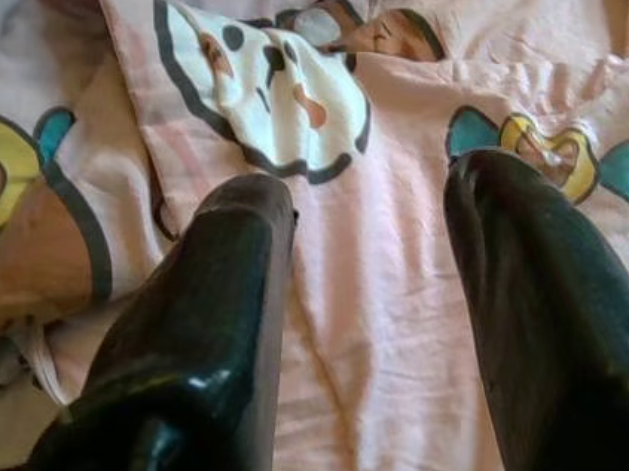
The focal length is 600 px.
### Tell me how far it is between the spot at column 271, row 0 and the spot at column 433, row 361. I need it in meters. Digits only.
0.345

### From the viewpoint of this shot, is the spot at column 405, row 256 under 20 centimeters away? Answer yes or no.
no

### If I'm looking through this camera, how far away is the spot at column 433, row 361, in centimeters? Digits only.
32.1

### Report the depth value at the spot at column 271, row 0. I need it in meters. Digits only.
0.510

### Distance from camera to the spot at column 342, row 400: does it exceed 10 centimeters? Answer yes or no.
yes

